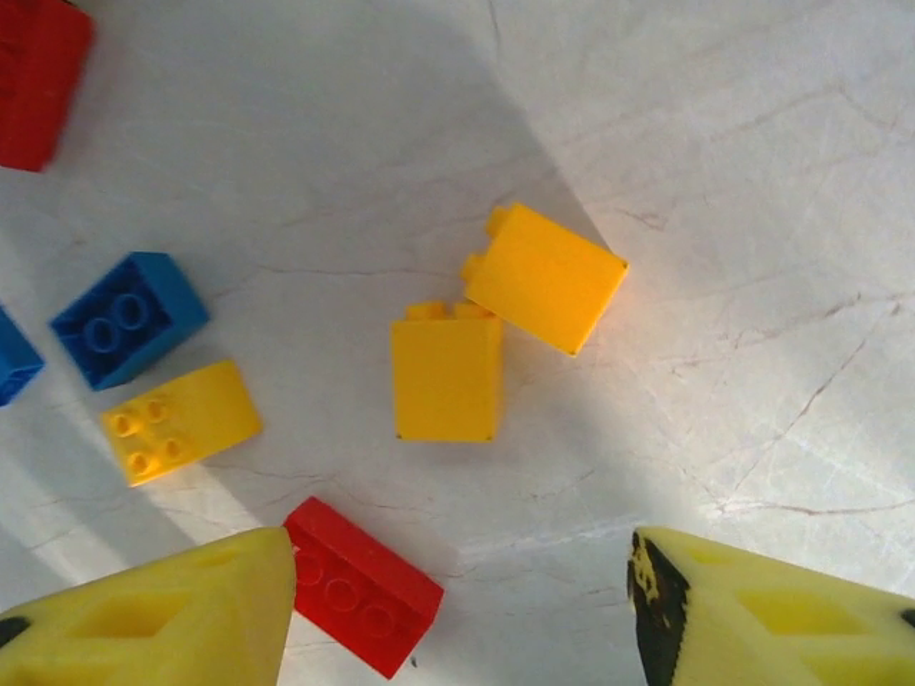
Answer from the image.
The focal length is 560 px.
**Which sits closer to the frame's right border: the blue lego at [145, 307] or the yellow lego at [541, 277]?**
the yellow lego

**Which sits closer to the frame's right border: the yellow brick at [446, 358] or the blue lego at [145, 307]?**
the yellow brick

**Seen from the camera, does reaching the yellow lego at [541, 277] from its left put the hand between the red lego at [360, 592] and the yellow lego at [541, 277]?**
yes

